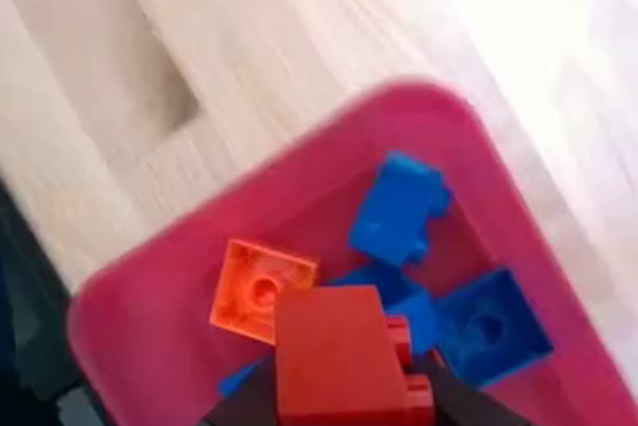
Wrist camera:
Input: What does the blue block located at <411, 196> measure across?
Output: 0.019 meters
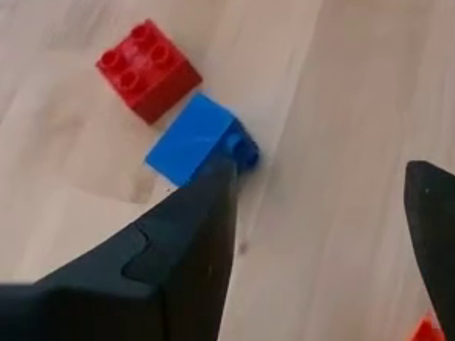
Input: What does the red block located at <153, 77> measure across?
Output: 0.029 meters
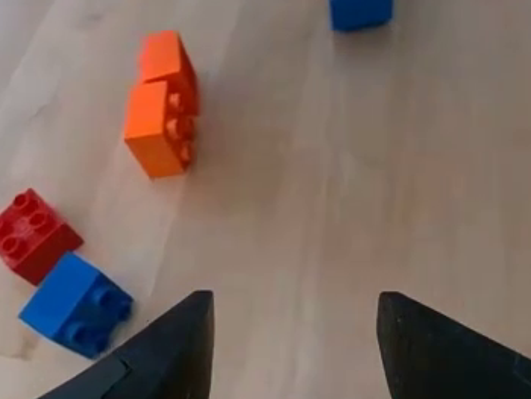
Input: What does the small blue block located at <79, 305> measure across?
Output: 0.034 meters
